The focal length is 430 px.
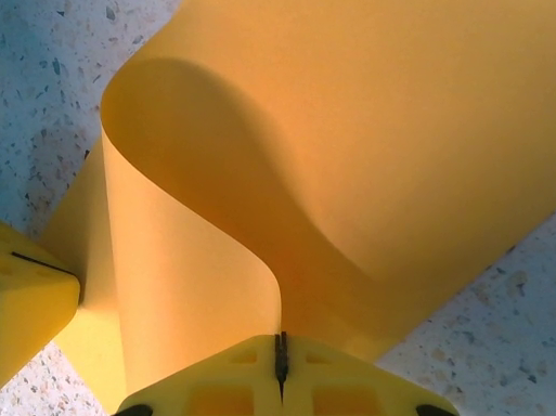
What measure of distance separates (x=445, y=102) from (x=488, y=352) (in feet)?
0.178

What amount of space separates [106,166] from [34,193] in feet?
0.159

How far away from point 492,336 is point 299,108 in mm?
66

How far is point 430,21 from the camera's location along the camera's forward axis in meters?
0.085

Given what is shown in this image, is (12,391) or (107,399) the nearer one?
(107,399)

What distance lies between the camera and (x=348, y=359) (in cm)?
7.8

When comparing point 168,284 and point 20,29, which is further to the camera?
point 20,29

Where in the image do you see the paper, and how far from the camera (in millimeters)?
[395,100], 90 millimeters

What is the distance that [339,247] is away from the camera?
0.326 ft

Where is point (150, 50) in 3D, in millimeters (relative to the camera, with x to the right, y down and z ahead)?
(-35, -43, 114)

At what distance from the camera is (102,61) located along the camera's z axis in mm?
124

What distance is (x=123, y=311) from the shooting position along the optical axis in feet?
0.377

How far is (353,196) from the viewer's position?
0.096 m

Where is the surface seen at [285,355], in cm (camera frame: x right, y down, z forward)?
(0.1, 2.7, 7.9)

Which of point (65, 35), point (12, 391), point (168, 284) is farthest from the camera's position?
point (12, 391)

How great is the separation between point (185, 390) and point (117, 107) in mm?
79

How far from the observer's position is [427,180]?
0.089 m

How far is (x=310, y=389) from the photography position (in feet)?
0.226
